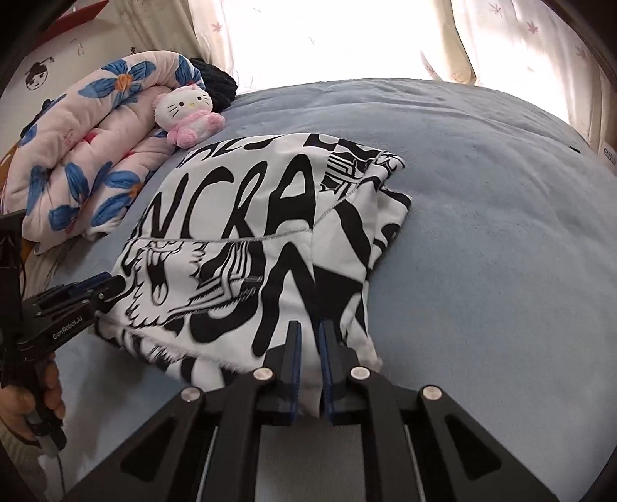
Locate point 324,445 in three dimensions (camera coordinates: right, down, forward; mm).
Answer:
(10, 120, 123)

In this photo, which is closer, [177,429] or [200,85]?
[177,429]

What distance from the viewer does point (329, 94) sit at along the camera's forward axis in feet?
1.80

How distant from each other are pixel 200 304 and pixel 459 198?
281 millimetres

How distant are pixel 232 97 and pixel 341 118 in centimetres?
64.9

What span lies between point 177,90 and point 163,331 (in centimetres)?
66.3

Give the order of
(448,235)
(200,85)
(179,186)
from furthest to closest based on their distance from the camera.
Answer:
(200,85), (179,186), (448,235)

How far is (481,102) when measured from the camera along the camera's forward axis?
405 millimetres

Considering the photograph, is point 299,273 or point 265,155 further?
point 265,155

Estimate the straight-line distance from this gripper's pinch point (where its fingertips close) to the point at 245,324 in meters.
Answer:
0.04

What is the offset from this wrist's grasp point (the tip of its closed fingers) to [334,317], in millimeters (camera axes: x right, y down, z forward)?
(13, -6, 2)

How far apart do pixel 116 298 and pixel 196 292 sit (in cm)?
11.2

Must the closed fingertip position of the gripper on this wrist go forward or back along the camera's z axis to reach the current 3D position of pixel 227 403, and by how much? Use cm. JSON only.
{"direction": "back", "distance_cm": 7.0}

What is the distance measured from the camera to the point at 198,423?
52mm

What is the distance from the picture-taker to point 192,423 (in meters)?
0.05

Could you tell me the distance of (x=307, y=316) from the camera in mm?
132

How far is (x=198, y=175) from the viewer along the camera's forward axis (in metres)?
0.24

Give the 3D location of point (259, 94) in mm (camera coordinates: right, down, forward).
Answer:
(-194, -643, 706)

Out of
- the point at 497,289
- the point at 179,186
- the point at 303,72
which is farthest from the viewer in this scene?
the point at 303,72

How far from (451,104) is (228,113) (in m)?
0.67

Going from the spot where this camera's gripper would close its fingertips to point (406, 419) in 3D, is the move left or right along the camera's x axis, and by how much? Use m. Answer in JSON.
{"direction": "right", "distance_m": 0.030}

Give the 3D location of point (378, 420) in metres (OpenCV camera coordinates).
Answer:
(0.018, 0.042, 0.052)

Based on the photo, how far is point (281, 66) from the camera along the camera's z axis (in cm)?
69.7

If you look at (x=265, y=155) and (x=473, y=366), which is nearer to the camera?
(x=473, y=366)

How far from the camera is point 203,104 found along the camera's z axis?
483mm

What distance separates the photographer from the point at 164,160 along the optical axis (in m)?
0.51

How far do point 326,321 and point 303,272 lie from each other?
0.153ft
